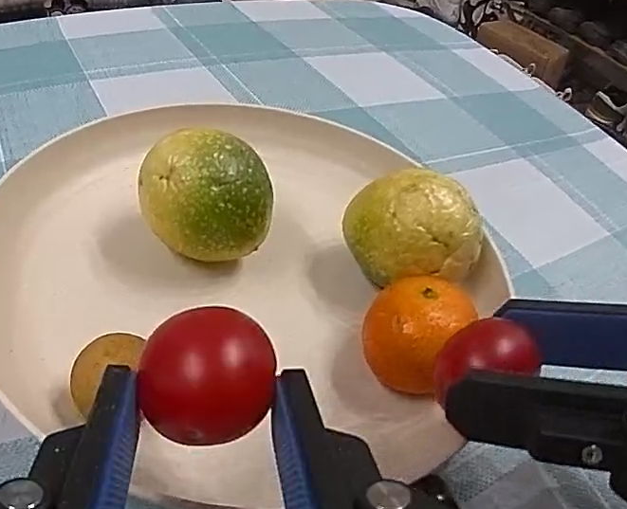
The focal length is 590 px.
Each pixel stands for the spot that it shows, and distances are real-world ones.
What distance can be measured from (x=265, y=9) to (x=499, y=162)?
248 millimetres

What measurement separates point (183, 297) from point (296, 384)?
0.100m

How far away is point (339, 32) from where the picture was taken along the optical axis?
0.446m

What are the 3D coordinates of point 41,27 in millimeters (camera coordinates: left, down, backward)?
(194, -168, -370)

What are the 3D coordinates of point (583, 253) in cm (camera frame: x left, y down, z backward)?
(-14.4, 0.1, -28.5)

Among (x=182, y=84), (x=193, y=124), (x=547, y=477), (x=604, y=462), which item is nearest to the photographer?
(x=604, y=462)

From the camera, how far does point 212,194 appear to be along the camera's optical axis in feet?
0.627

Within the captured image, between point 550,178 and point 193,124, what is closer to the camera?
point 193,124

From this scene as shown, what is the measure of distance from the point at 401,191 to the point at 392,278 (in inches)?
1.21

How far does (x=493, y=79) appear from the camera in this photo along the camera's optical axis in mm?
437

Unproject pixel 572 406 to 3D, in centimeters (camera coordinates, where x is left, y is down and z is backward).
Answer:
(-5.9, 3.4, -11.9)

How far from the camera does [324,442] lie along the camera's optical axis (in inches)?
3.89

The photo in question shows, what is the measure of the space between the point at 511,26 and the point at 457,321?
1.640m

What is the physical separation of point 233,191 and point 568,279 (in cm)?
17.2

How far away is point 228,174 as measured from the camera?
193 mm

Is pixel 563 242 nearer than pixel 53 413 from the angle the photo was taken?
No

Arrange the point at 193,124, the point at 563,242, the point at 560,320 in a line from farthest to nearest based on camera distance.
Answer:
the point at 563,242, the point at 193,124, the point at 560,320

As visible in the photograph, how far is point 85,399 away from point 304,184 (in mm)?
152

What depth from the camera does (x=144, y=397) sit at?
11.3cm

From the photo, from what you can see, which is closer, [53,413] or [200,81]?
[53,413]

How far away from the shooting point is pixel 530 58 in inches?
57.17

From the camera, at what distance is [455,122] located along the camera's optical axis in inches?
14.34

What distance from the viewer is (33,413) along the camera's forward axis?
140mm
